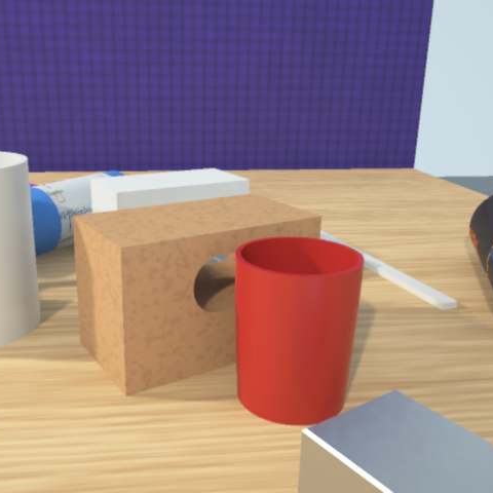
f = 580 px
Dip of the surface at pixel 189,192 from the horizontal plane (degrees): 90°
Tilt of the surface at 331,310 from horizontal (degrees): 88°
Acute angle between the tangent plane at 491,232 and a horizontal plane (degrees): 63°
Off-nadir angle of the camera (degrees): 73°
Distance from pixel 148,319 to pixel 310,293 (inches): 3 inches
